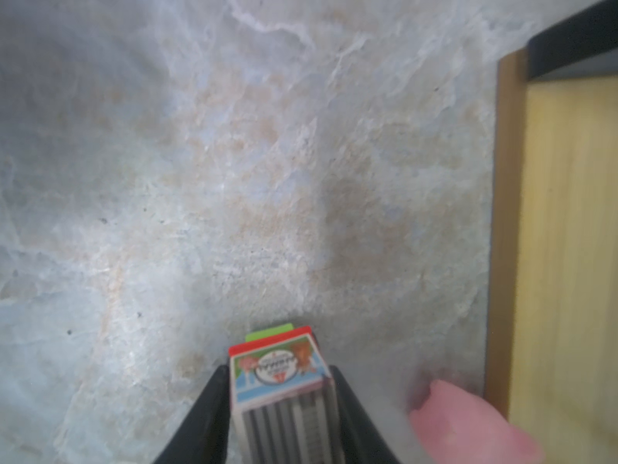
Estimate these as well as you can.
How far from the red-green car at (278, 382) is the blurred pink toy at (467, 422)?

approx. 8.4 cm

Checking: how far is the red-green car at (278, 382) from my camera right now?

approx. 6.7 cm

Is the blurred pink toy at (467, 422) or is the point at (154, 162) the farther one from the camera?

the blurred pink toy at (467, 422)

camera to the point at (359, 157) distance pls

approx. 9.9 cm

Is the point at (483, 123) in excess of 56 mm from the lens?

yes

